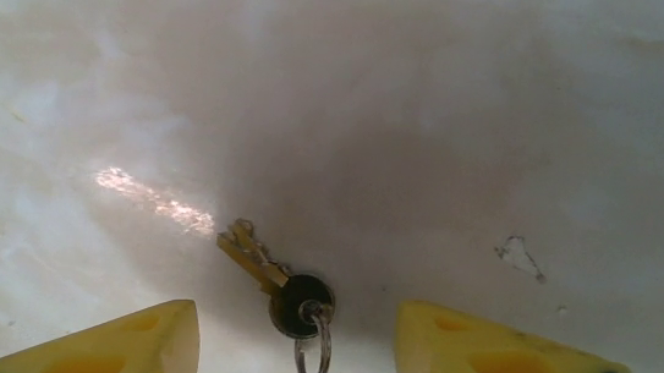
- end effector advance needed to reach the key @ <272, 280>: 0.5 in
